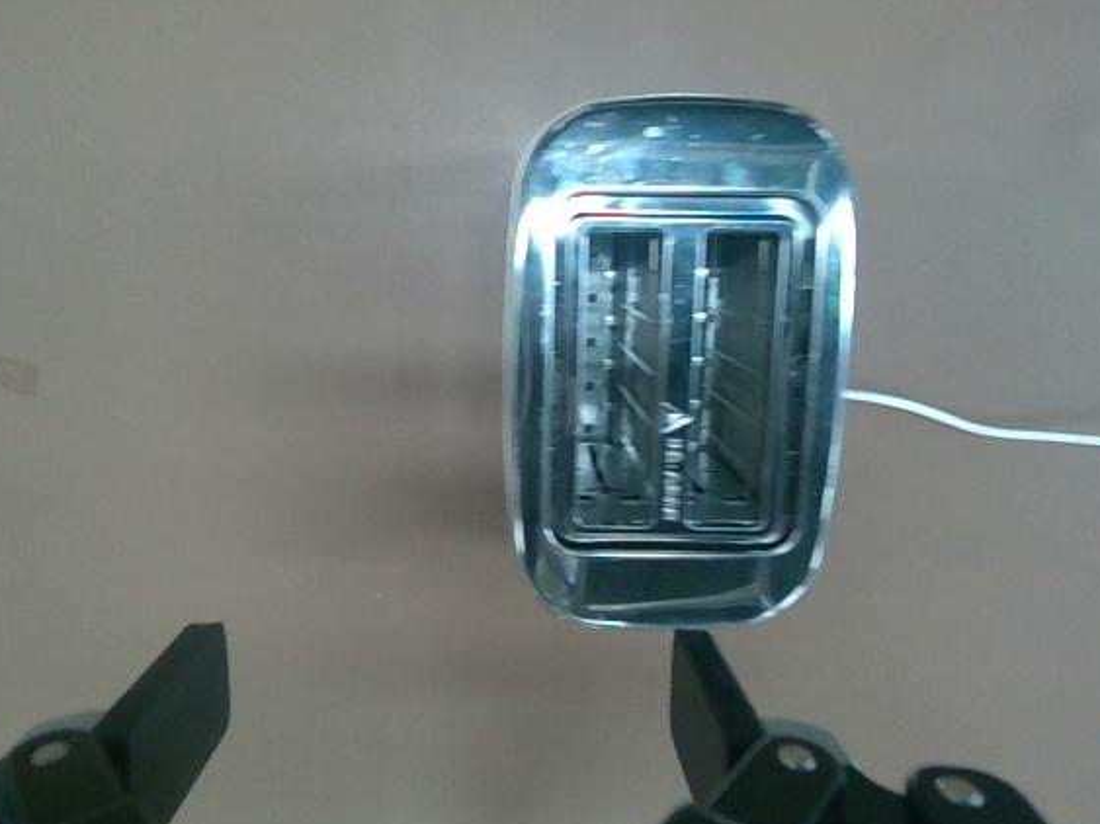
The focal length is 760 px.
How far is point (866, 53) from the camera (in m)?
0.492
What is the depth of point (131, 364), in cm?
53.2
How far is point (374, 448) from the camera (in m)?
0.540
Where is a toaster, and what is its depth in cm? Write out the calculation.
Pixel: (680, 409)
Endpoints: (632, 99), (830, 517)
Size in pixels = √((830 − 632)² + (517 − 99)²) = 463 px
Actual size ≈ 21.5 cm
Depth = focal length × actual size ÷ size in pixels = 760 × 21.5 ÷ 463 = 35.3 cm
